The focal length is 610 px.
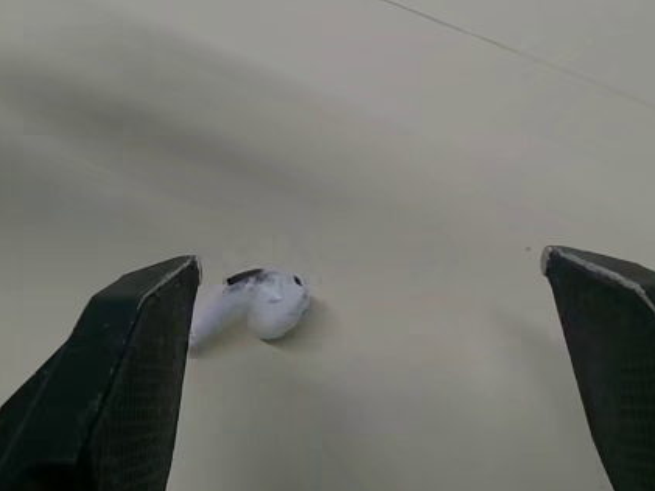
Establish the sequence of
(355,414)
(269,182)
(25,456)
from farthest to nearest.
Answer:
(269,182), (355,414), (25,456)

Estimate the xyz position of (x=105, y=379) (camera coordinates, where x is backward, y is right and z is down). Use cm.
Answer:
(-6.4, -2.3, 1.4)

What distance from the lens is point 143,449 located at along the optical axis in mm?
73

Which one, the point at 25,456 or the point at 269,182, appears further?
the point at 269,182

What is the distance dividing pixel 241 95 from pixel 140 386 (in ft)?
0.45

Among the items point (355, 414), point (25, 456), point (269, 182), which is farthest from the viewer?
point (269, 182)

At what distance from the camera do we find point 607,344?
81mm

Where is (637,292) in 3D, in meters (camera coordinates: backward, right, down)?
(-0.075, 0.038, 0.006)

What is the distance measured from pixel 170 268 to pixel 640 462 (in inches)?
2.69

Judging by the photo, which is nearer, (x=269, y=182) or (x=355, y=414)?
(x=355, y=414)

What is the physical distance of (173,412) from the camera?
8.7cm

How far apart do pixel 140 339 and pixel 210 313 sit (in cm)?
6.7

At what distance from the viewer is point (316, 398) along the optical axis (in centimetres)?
12.6

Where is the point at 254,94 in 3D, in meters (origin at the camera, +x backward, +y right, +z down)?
(-0.192, -0.023, -0.049)

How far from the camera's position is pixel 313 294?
0.476ft

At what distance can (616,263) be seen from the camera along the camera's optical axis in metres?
0.09

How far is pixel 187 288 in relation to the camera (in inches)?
3.76

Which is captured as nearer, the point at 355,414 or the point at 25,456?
the point at 25,456

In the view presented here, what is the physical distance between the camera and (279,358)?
0.13 m

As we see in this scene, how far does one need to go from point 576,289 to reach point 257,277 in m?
0.07

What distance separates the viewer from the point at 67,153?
176 mm

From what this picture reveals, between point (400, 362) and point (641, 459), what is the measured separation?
62mm

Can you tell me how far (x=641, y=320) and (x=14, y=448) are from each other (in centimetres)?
7.0
